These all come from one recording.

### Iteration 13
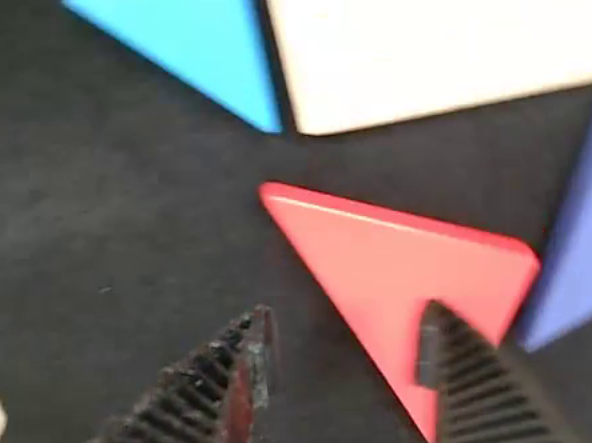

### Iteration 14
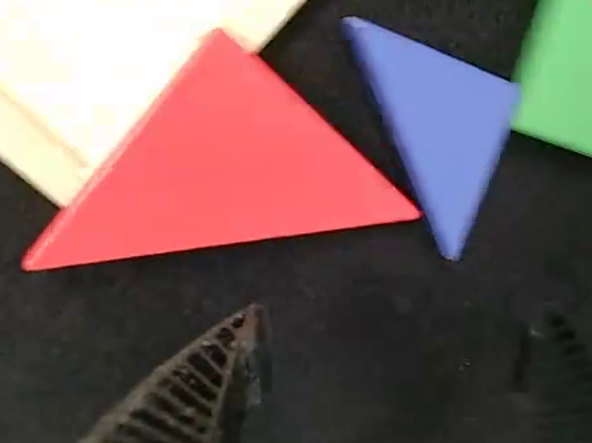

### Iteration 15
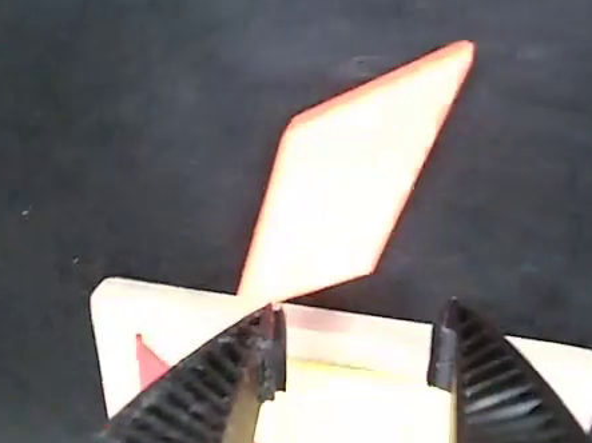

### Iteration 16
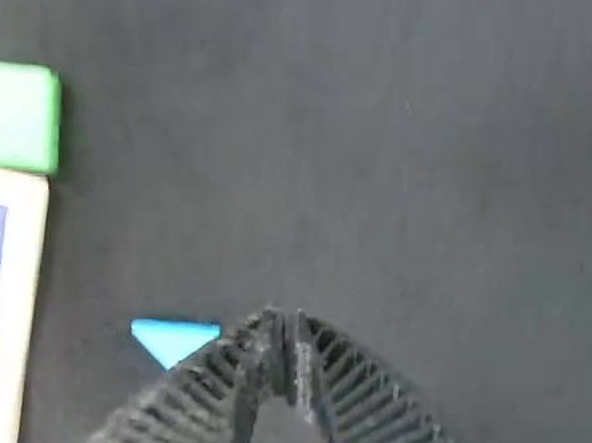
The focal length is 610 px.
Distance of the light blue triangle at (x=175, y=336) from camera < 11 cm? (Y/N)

N

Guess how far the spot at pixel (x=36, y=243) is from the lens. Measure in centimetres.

23.8 cm

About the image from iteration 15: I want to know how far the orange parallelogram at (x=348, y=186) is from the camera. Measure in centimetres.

12.8 cm

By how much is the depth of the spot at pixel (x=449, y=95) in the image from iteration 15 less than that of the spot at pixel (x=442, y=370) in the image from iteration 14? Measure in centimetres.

6.6 cm

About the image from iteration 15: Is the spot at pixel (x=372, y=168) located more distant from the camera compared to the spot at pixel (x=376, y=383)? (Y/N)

N

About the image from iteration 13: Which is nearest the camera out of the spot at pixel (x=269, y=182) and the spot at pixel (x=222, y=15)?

The spot at pixel (x=222, y=15)

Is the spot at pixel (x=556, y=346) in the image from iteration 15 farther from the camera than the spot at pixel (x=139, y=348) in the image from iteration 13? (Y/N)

N

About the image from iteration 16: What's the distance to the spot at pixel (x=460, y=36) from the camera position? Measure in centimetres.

23.6 cm

